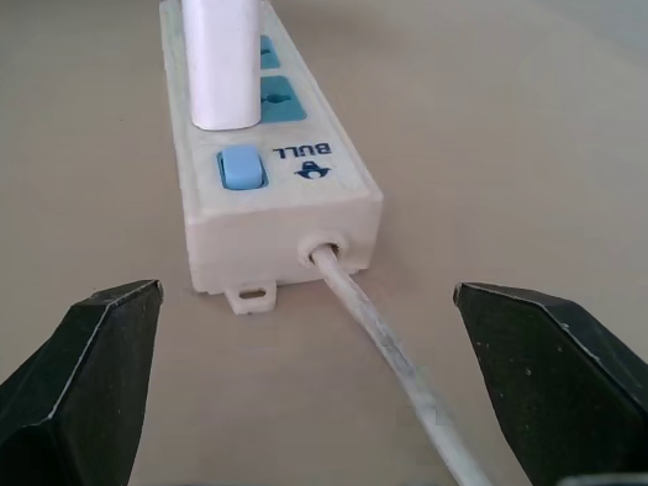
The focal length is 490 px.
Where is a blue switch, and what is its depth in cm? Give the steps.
Pixel: (237, 168)
Edges: (220, 172), (262, 162)
Size in the image = sqrt((262 - 220)^2 + (172 - 162)^2) = 43 px
True size ≈ 1.3 cm
Depth = focal length * true size / size in the image = 490 * 1.3 / 43 = 14.8 cm
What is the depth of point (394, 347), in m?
0.143
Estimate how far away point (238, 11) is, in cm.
14.2
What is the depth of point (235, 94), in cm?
15.7
